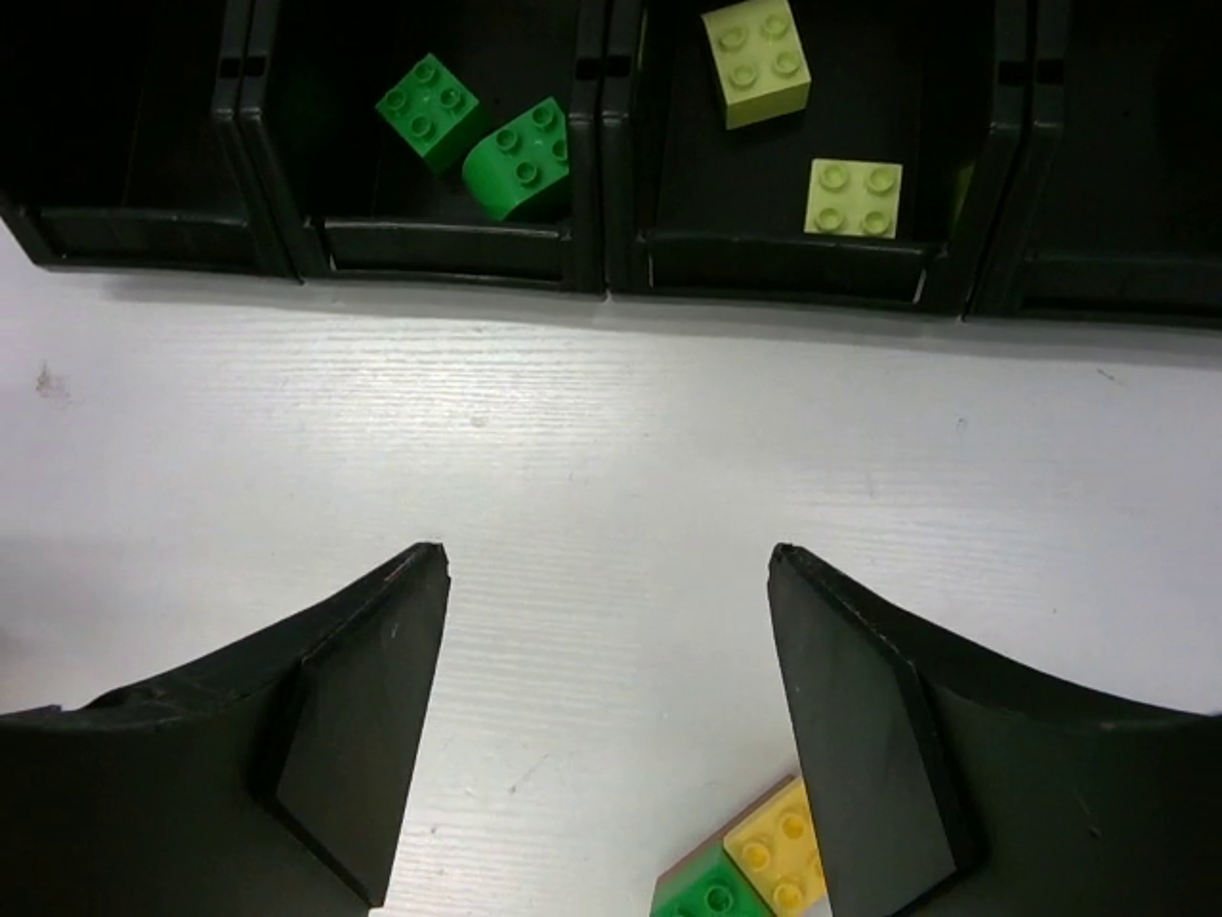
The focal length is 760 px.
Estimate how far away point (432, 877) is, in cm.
28.4
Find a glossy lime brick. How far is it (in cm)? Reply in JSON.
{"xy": [430, 109], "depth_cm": 29.3}
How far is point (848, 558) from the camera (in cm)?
27.4
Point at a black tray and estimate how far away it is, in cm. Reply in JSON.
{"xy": [919, 85], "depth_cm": 28.5}
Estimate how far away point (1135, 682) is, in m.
0.26
